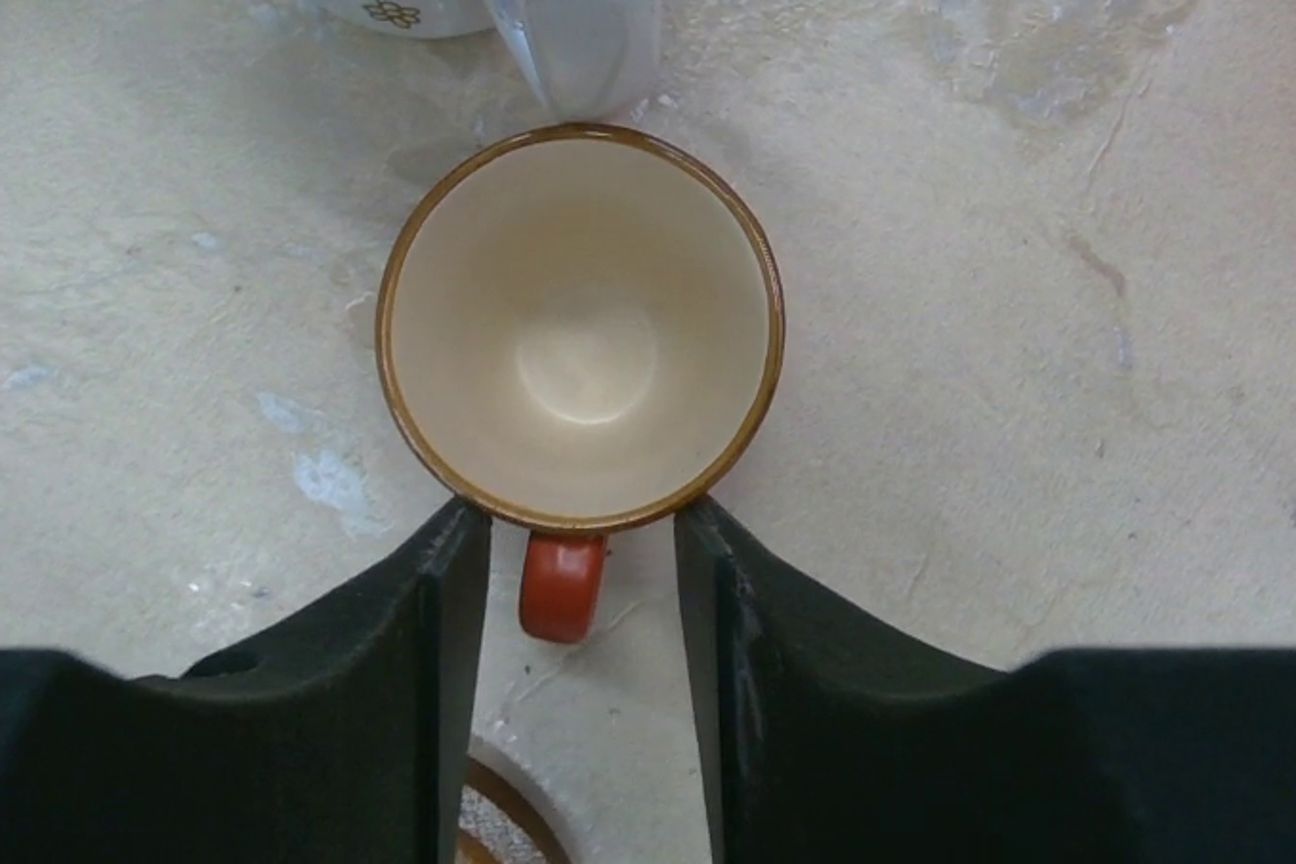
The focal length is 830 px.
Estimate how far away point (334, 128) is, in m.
0.19
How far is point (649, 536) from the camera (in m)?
0.18
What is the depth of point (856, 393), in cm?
18.3
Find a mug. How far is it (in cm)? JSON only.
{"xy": [583, 287], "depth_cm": 14.5}
